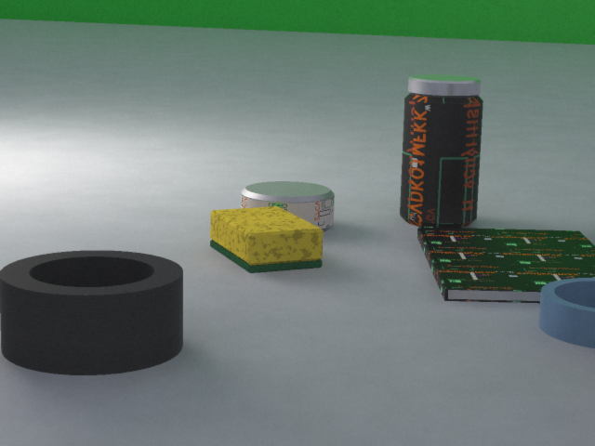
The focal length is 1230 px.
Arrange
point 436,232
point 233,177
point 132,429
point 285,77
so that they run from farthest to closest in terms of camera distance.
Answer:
point 285,77, point 233,177, point 436,232, point 132,429

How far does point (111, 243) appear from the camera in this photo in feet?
3.402

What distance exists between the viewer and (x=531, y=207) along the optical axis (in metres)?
1.239

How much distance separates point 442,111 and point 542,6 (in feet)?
9.785

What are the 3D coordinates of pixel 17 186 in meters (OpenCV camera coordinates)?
(-0.293, -0.038, 1.284)

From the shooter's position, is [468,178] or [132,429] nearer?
[132,429]

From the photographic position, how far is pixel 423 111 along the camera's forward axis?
43.59 inches

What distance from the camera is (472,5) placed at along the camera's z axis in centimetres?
401.9

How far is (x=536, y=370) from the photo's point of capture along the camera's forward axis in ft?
2.425

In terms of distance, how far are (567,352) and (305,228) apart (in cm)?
26.5

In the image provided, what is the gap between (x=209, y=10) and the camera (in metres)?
4.316

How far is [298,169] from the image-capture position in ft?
4.693

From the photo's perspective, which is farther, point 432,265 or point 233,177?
point 233,177

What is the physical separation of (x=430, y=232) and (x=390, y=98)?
1159 millimetres

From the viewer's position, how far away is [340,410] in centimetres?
66.5

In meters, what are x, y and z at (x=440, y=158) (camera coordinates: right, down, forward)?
(0.129, -0.058, 1.109)

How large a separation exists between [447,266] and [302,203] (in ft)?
0.578
